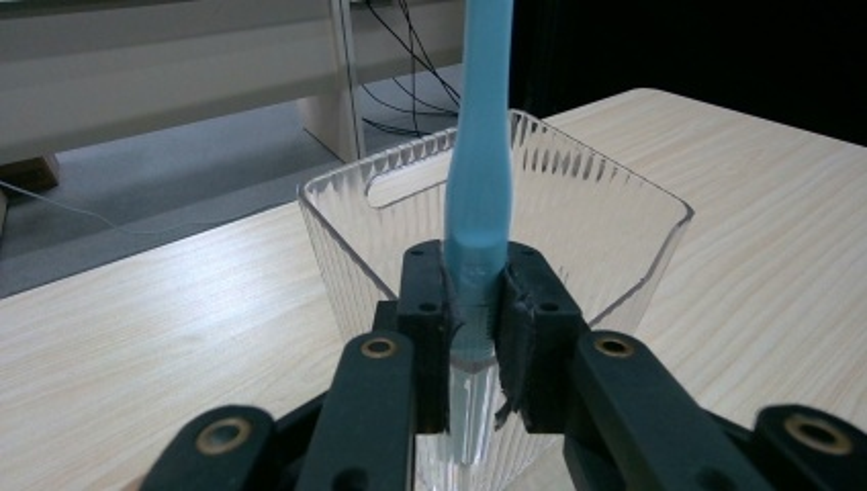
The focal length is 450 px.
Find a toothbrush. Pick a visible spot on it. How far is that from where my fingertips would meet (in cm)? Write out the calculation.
Where the fingertips would meet: pixel (471, 275), depth ≈ 11.4 cm
Toothbrush: pixel (479, 172), depth ≈ 8.2 cm
Forward = object depth - fingertip depth = 8.2 - 11.4 = -3.2 cm
Right of the fingertips ≈ -0.1 cm
Down from the fingertips ≈ -2.1 cm
Straight-line distance = √(forward² + right² + down²) = √((-3.2)² + (-0.1)² + (-2.1)²) = 3.8 cm
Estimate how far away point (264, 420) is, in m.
0.06
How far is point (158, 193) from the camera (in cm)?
164.7
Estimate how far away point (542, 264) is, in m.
0.09
